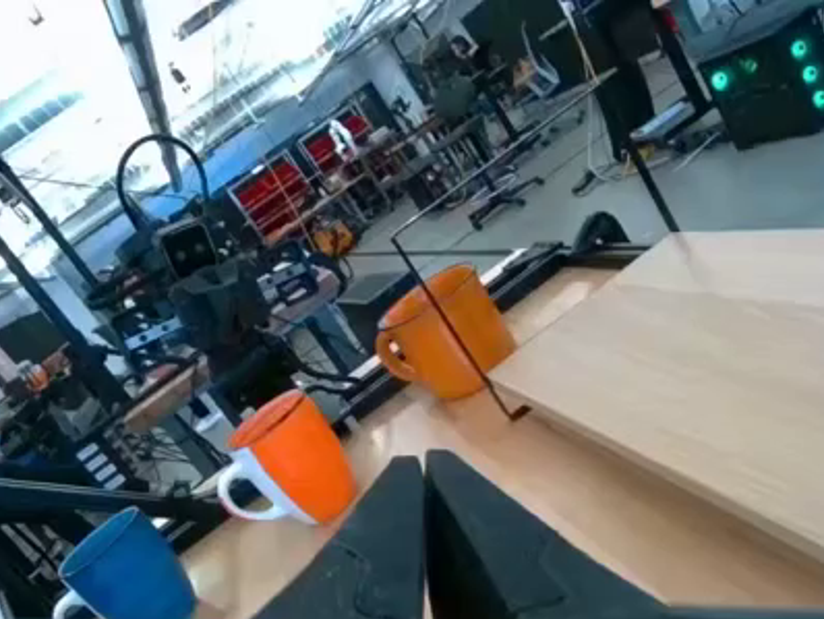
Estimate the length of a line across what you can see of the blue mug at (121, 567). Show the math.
Actual size ~ 11.2 cm
Edge pixels: (61, 567), (183, 567)
Apparent size = 183 - 61 = 122 px
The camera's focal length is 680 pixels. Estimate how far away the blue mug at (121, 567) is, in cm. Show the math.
Depth = focal length * actual size / apparent size = 680 * 11.2 / 122 = 62.4 cm
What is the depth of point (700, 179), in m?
3.269
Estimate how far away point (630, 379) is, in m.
0.403
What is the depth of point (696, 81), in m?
3.507
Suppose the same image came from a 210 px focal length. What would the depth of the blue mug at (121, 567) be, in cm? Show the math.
Depth = focal length * actual size / apparent size = 210 * 11.2 / 122 = 19.3 cm
